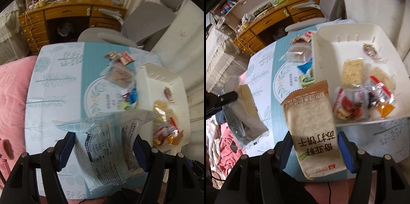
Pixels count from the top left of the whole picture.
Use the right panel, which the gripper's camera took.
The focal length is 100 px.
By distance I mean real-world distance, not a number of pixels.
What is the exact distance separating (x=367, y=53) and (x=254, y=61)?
0.55 meters

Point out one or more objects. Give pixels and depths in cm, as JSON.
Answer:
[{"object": "tan soda-cracker pack", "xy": [313, 125], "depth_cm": 9.8}]

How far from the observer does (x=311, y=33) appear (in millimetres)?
348

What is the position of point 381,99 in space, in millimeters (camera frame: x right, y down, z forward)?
(179, -10, 187)

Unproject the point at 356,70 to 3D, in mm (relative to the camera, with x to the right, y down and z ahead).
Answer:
(126, -85, 220)

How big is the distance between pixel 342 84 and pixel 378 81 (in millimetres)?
97

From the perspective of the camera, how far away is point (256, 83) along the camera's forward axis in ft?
1.33

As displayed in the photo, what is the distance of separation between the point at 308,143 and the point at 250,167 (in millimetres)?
66

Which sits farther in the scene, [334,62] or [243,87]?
[334,62]

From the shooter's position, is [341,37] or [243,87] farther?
[341,37]

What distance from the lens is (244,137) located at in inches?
5.57

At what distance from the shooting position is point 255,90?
39.3 cm

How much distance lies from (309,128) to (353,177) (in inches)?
9.72

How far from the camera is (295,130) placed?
9.9 cm

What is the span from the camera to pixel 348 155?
0.225 ft

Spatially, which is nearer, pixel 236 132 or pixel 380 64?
pixel 236 132

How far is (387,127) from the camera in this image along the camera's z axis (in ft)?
0.64

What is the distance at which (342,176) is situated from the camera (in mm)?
204
